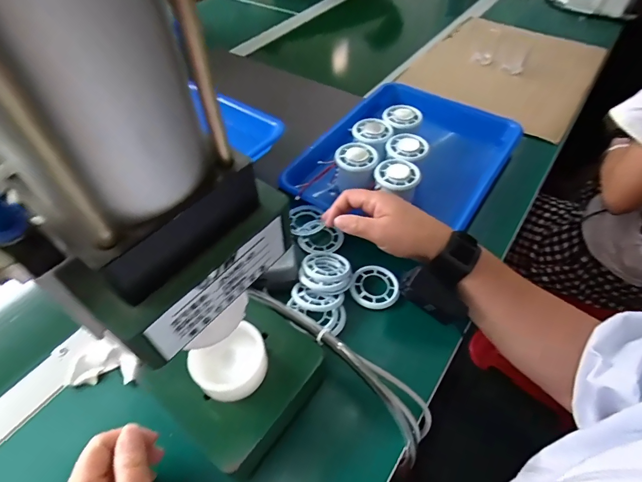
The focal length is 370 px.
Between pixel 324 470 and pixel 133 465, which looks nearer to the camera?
pixel 133 465

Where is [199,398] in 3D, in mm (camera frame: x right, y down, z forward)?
(-102, 132, 312)

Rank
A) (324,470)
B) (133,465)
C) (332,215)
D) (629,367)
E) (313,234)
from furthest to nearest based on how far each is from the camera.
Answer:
(313,234) → (332,215) → (324,470) → (629,367) → (133,465)

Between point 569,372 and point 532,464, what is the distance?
97 millimetres

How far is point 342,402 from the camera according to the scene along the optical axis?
0.37 m

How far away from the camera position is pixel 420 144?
52.4cm

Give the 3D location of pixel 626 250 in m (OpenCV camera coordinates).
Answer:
(0.555, 0.018, 0.677)

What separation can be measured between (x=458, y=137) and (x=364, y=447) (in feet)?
1.74

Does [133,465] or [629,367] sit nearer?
[133,465]

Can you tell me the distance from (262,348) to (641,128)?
608 mm

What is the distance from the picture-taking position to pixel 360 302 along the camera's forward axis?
0.42 m

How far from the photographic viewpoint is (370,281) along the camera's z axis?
0.44 metres

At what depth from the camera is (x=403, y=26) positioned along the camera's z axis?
1.70 metres

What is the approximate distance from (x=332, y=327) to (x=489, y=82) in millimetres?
826

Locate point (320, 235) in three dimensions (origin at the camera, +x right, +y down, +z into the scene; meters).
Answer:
(-0.001, -0.007, 0.482)

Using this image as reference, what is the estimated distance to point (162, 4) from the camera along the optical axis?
0.11 meters

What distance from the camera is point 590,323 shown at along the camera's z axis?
382 mm

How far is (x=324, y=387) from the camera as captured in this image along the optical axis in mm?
372

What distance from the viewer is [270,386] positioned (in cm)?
32.5

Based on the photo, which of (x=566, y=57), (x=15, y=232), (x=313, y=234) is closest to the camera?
(x=15, y=232)

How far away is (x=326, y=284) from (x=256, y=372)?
13.7cm

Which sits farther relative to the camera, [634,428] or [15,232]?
[634,428]

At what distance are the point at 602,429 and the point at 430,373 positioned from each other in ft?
0.55
